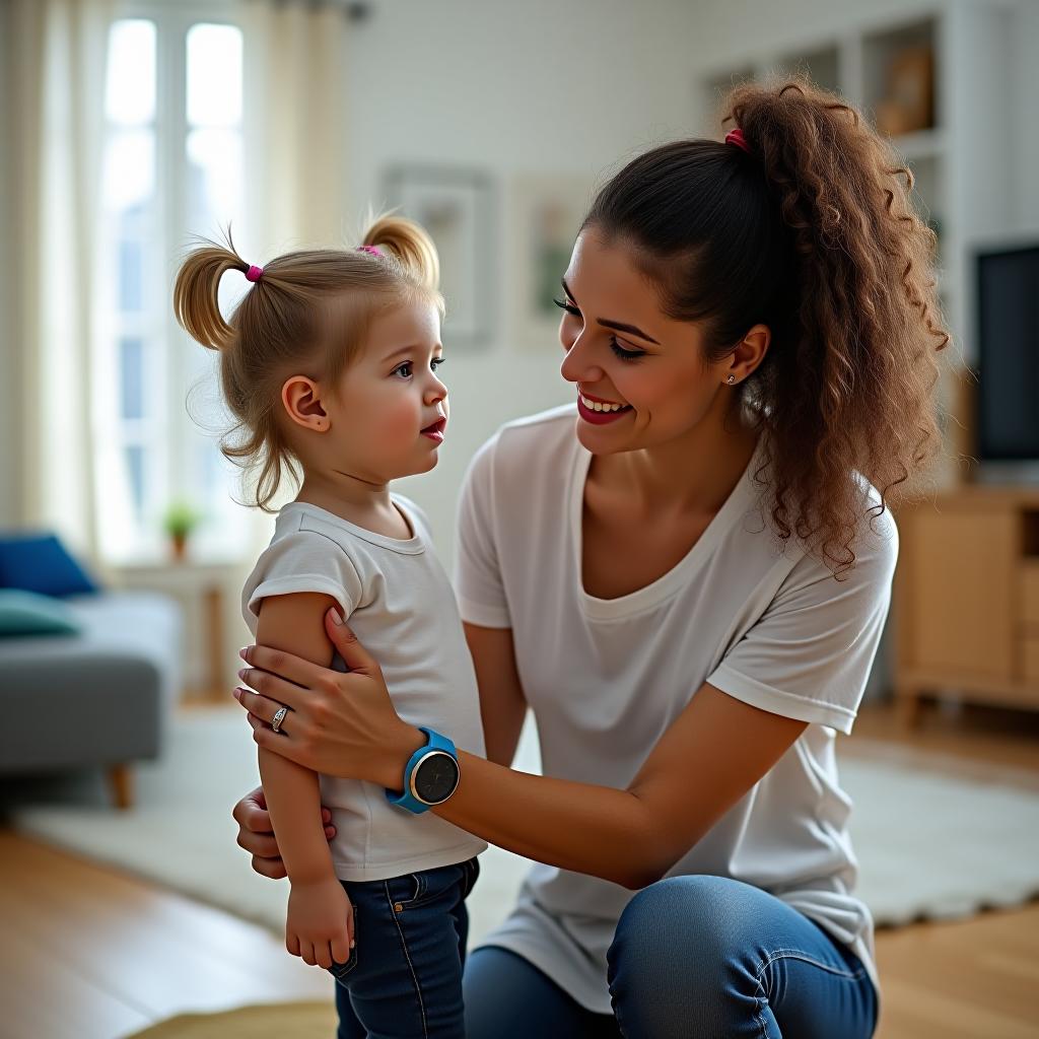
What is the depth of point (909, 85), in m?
5.961
